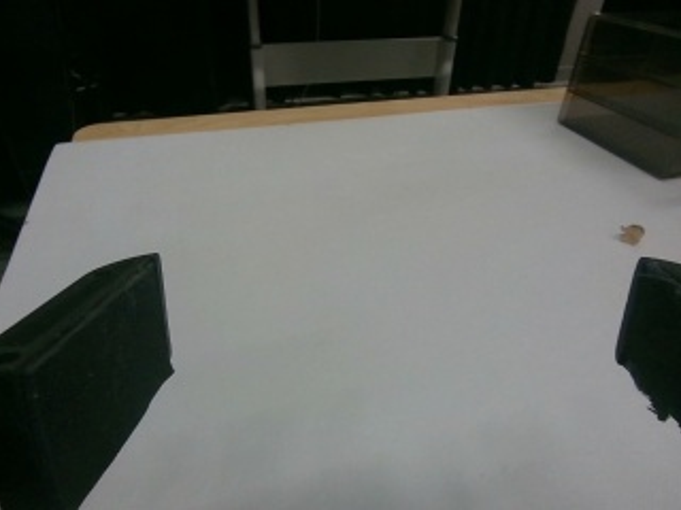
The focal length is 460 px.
**Question:** Give me the depth of the point at 550,351. Report lengths in centimetres. Spell it out.
**Answer:** Twenty-three centimetres.

**Question:** Give me the depth of the point at 613,302. Report lengths in centimetres. Spell it out.
**Answer:** Twenty-six centimetres.

**Question:** Give me the depth of the point at 471,158. Report lengths in centimetres. Spell it out.
**Answer:** Forty centimetres.

**Question:** Give me the depth of the point at 611,128. Report lengths in centimetres. Spell it out.
**Answer:** Forty-one centimetres.

